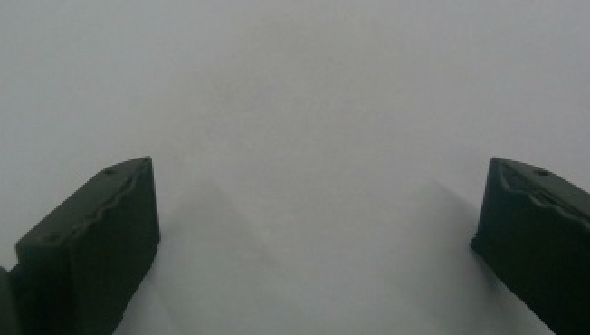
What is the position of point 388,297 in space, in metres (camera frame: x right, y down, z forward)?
(0.023, 0.032, 0.097)

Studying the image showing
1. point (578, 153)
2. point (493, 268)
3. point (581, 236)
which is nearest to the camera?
point (581, 236)

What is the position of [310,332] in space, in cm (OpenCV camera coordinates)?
(0.4, 3.8, 9.3)

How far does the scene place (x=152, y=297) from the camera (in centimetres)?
9.5

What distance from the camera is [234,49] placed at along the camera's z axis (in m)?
0.129

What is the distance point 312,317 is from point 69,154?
3.19 inches

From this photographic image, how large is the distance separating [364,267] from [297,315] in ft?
0.067

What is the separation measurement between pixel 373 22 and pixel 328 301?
0.307ft

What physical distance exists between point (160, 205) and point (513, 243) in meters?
0.084

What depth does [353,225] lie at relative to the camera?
0.105 m

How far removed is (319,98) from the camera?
0.400 ft

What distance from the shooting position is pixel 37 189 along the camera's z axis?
0.347ft

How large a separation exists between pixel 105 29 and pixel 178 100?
4.0 centimetres

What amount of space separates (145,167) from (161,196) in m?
0.024

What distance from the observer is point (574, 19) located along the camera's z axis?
0.140 m

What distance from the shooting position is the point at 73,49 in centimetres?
12.7

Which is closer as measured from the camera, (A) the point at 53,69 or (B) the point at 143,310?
(B) the point at 143,310

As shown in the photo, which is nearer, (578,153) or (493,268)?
(493,268)

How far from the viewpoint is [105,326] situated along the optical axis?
64mm

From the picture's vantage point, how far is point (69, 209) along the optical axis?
0.067 meters

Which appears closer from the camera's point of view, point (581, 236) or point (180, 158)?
point (581, 236)

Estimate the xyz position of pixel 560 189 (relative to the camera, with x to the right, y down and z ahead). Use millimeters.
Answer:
(49, 4, 73)

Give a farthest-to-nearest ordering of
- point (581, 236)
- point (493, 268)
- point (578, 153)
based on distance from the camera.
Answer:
point (578, 153) > point (493, 268) > point (581, 236)
